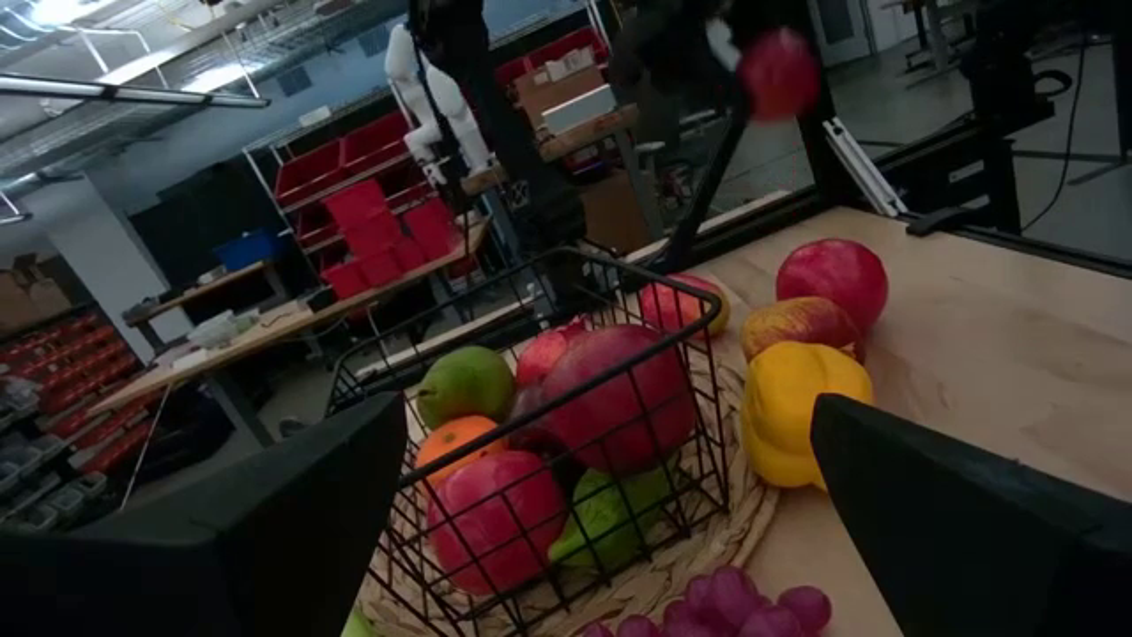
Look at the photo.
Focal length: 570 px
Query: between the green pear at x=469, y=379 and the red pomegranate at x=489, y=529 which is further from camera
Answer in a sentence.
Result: Of the green pear at x=469, y=379 and the red pomegranate at x=489, y=529, the one farther from the camera is the green pear.
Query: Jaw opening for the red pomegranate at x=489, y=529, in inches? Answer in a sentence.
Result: The red pomegranate at x=489, y=529 is approximately 2.8 in in width.
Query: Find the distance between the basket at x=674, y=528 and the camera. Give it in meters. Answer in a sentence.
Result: The camera sees the basket at x=674, y=528 at a depth of 0.329 m.
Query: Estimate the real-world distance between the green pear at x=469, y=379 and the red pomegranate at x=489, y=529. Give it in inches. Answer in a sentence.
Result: The real-world distance between the green pear at x=469, y=379 and the red pomegranate at x=489, y=529 is approximately 6.5 in.
